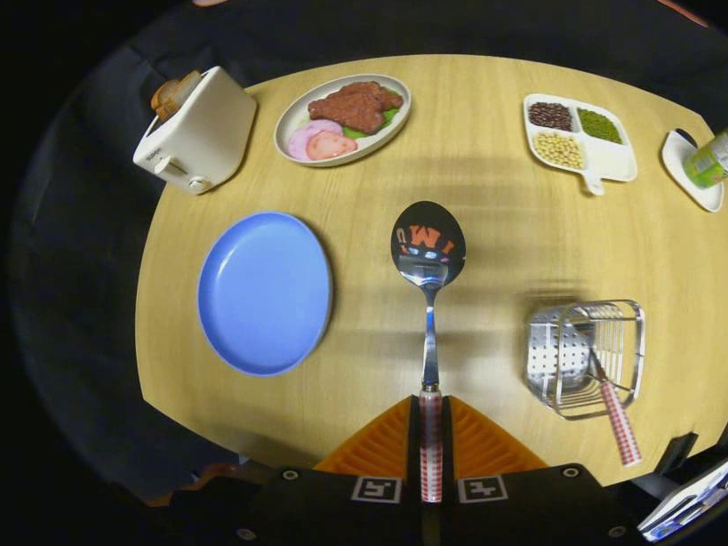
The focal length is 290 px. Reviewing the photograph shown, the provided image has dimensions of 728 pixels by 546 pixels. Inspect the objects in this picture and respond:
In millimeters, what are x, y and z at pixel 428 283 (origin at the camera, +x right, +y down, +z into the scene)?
(34, 6, 152)

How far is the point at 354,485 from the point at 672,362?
0.38 m

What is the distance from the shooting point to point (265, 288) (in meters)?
0.34

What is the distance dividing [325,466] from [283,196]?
14.30 inches

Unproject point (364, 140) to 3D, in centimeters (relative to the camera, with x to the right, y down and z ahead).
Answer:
(-0.9, -19.9, 34.7)

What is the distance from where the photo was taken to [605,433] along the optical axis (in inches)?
7.47

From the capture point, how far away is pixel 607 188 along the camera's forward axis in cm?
24.1

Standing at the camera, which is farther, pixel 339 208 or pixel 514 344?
pixel 339 208

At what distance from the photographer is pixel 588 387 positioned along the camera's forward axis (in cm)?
20.1

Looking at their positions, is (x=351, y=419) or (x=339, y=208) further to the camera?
(x=339, y=208)

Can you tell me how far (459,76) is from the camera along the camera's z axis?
0.34 m

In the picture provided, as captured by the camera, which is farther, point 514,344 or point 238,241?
point 238,241

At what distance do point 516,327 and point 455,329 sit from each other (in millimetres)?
62

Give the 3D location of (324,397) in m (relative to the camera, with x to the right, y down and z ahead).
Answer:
(-0.051, 0.157, 0.299)

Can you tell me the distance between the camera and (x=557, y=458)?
0.20m

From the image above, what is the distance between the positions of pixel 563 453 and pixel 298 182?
500 mm

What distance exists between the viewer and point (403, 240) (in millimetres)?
155

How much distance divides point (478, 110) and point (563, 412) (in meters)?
0.43

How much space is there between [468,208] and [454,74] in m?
0.29

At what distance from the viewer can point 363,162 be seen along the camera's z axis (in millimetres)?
345

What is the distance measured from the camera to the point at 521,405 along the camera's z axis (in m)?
0.23
